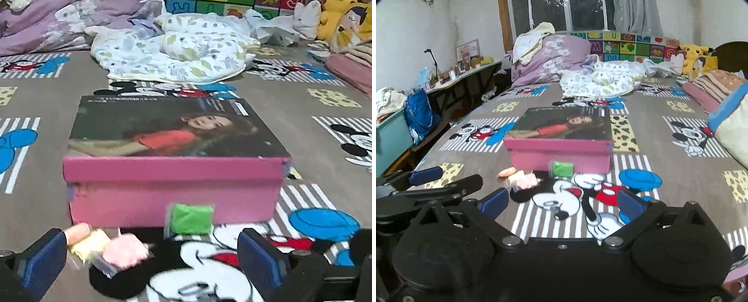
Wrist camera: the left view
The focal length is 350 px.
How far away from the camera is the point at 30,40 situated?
3.907ft

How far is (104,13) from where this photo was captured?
4.282 ft

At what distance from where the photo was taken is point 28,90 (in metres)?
0.877

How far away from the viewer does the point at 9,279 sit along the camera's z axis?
0.077 metres

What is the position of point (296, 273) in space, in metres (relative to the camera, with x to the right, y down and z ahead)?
(0.031, 0.033, 0.088)

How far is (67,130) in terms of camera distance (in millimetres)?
692

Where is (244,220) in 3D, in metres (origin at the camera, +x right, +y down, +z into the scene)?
(0.083, 0.097, 0.481)

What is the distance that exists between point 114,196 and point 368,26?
157.7 cm

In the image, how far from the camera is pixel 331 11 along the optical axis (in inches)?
69.34

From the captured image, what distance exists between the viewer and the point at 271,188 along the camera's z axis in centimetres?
46.0

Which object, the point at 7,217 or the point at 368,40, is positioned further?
the point at 368,40

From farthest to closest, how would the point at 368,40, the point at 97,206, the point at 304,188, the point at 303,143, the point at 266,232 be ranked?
the point at 368,40
the point at 303,143
the point at 304,188
the point at 266,232
the point at 97,206

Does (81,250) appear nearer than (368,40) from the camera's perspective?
Yes

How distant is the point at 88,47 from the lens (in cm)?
128.2

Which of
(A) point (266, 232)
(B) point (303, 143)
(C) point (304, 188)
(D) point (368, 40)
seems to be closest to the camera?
(A) point (266, 232)

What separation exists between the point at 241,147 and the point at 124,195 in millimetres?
160

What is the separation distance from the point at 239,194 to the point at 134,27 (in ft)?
3.426

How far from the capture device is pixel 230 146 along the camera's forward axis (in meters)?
0.447

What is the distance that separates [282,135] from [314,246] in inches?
13.74

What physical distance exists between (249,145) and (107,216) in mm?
205

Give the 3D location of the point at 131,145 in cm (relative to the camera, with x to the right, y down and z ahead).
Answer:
(-6.7, -0.7, 43.0)

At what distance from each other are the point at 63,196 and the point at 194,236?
20.1 cm
